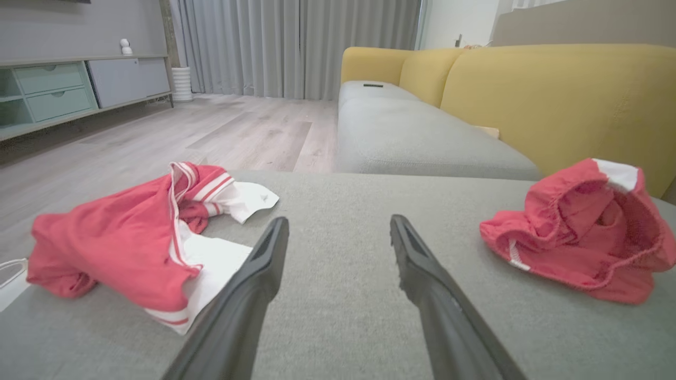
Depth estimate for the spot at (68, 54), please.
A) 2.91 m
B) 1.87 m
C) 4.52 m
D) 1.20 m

B

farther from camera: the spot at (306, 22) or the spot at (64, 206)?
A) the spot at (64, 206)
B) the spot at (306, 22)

B

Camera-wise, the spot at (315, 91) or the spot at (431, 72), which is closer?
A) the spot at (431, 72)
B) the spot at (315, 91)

A

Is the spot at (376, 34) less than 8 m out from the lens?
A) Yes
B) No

A

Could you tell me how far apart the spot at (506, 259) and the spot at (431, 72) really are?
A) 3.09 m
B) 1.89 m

B

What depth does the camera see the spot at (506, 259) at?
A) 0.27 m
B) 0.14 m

A

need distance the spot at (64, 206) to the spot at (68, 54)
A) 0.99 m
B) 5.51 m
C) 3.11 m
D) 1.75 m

D

